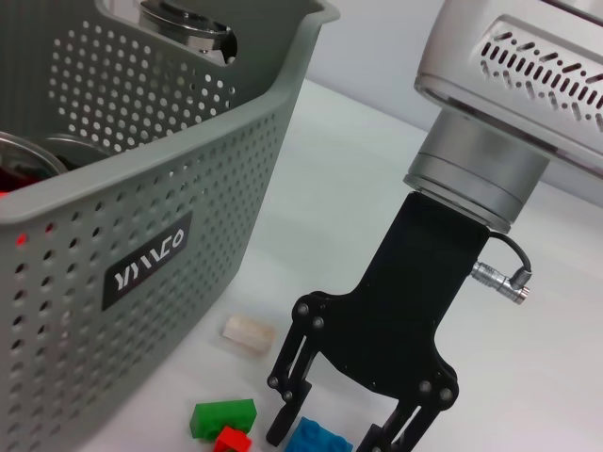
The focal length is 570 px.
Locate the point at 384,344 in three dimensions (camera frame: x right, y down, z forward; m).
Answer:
(0.041, 0.052, 0.261)

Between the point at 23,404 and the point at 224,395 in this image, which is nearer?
the point at 23,404

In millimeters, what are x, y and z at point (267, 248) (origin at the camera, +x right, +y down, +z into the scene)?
(-22, 14, 456)

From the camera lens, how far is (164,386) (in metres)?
0.312

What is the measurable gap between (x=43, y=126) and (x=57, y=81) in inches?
1.53

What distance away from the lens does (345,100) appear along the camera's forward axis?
84.5cm

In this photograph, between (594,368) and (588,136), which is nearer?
(588,136)

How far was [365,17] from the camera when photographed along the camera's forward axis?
2.705ft

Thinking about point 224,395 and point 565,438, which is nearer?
point 224,395

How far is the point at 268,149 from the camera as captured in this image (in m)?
0.324

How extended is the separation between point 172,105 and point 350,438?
25.3cm

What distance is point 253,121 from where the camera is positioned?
251mm

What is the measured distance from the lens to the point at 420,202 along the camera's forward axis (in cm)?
25.7

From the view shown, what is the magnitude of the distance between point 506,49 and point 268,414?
0.219m

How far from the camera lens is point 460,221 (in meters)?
0.253

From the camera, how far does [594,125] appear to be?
20.4cm

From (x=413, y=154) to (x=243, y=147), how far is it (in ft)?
1.610

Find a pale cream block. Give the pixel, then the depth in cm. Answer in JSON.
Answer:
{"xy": [247, 332], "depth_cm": 35.1}
